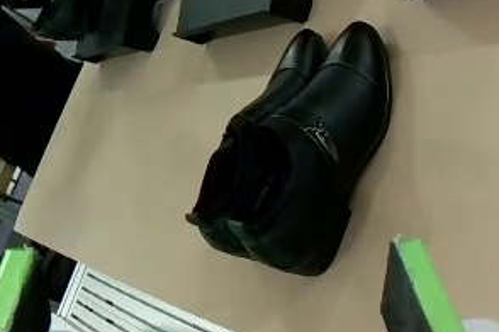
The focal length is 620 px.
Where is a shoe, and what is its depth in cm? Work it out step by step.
Location: (316, 143)
Opposite edges: (261, 121), (366, 164)
Span in the image = sqrt((366 - 261)**2 + (164 - 121)**2) = 113 px
Physical span ~ 11.0 cm
Depth = focal length * physical span / span in the image = 620 * 11.0 / 113 = 60.4 cm
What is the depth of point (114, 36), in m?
1.09
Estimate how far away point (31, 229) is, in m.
1.16
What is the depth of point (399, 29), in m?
0.63
